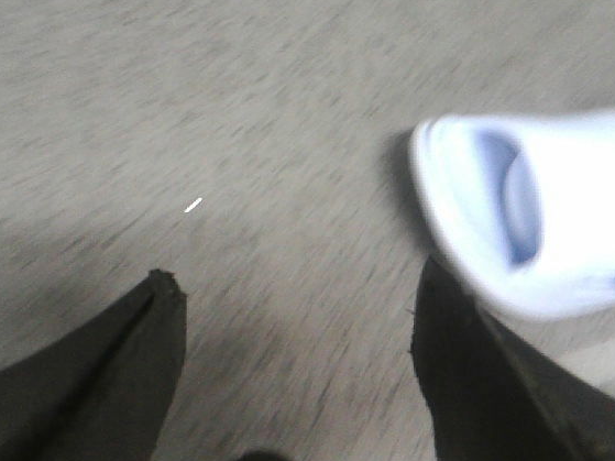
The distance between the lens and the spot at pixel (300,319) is 9 inches.
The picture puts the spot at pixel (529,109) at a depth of 13 inches.
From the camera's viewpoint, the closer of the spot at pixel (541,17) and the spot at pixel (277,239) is the spot at pixel (277,239).
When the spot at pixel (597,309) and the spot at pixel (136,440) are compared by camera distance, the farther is the spot at pixel (597,309).
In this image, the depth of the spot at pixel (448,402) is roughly 4 inches.
